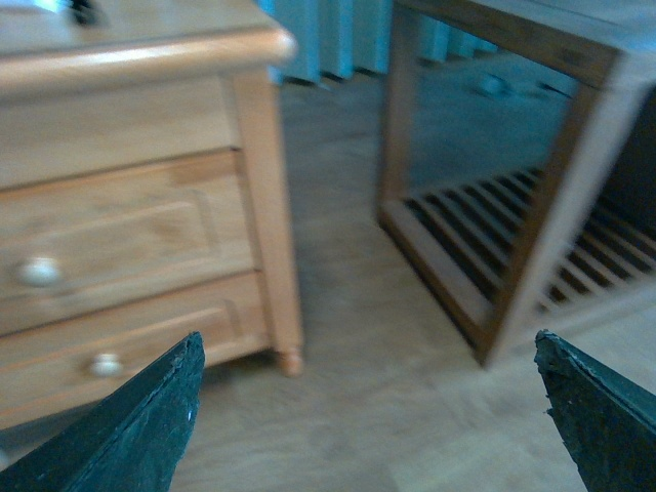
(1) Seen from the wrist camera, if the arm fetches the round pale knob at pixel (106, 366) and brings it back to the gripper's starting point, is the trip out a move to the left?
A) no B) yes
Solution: B)
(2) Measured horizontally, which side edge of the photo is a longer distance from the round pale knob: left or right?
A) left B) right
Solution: B)
